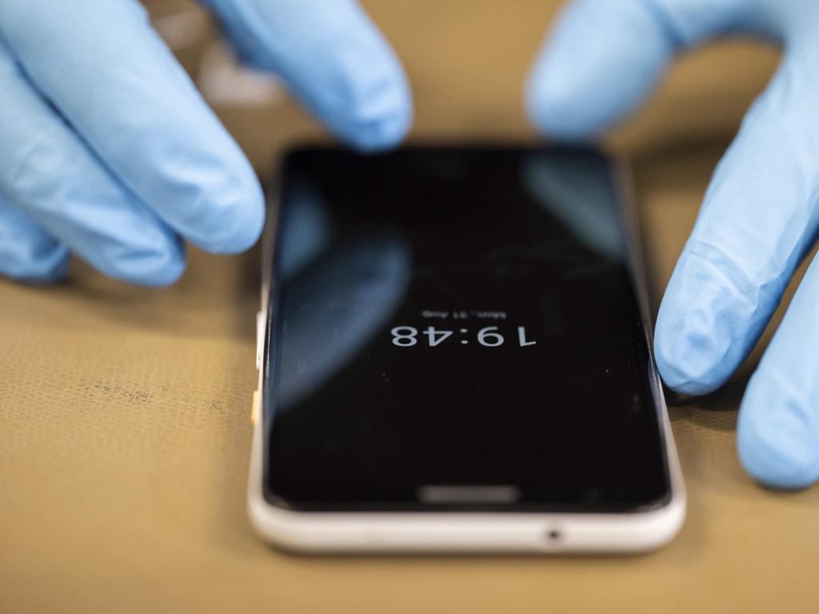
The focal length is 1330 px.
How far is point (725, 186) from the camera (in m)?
0.243
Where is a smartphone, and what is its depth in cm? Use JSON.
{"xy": [458, 359], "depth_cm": 23.5}
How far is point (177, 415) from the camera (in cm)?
23.8
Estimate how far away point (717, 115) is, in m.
0.312
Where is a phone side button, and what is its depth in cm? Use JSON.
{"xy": [260, 337], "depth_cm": 24.1}
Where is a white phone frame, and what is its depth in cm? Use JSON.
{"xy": [464, 524], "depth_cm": 21.1}
